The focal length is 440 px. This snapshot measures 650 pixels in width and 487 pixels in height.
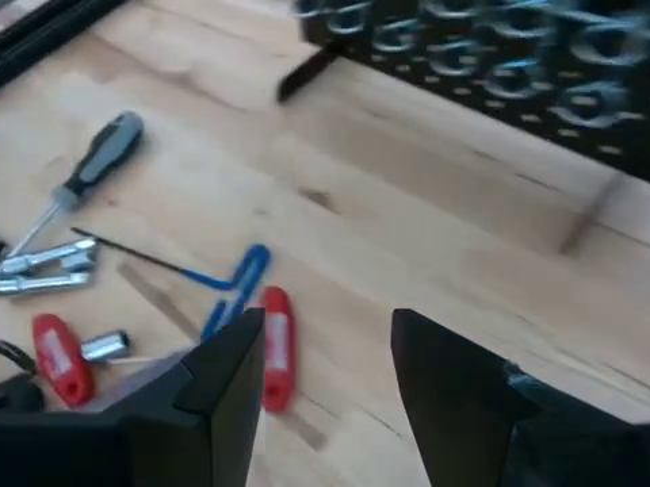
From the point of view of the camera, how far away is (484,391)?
0.07 m

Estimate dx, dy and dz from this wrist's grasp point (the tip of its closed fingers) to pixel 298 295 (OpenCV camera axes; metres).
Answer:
(-0.019, 0.015, 0.178)

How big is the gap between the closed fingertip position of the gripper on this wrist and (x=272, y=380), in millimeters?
150

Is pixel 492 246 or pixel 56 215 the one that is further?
pixel 56 215

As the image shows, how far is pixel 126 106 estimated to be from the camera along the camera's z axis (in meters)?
0.42

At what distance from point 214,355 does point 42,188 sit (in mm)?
386

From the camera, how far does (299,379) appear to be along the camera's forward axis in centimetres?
25.7

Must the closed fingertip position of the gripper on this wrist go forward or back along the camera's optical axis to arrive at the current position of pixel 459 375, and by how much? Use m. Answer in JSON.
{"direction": "back", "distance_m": 0.036}

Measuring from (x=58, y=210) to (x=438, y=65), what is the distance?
0.32 metres

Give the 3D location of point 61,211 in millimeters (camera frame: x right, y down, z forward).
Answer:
(-225, -27, 355)

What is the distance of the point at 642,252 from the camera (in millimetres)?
279

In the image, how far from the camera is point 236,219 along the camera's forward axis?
0.33 m

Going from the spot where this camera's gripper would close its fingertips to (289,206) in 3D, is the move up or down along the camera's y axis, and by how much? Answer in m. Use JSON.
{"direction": "up", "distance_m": 0.047}

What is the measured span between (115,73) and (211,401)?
49.3cm

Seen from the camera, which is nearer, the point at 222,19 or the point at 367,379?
the point at 367,379

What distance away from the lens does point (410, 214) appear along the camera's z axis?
31.2cm

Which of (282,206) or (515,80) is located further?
(282,206)

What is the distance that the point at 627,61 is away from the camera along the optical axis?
23.7cm

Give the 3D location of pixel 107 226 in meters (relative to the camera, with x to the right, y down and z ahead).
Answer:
(-0.175, -0.014, 0.339)

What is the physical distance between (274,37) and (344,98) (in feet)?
0.42

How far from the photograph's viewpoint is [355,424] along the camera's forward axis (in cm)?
24.1

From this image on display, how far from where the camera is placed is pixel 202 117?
1.305 feet

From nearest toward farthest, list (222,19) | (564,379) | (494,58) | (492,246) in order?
1. (564,379)
2. (494,58)
3. (492,246)
4. (222,19)

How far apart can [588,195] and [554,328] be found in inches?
4.02

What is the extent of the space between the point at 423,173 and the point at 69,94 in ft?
1.25

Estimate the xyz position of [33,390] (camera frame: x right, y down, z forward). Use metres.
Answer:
(-0.180, 0.091, 0.253)

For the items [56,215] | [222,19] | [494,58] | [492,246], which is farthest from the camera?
[222,19]
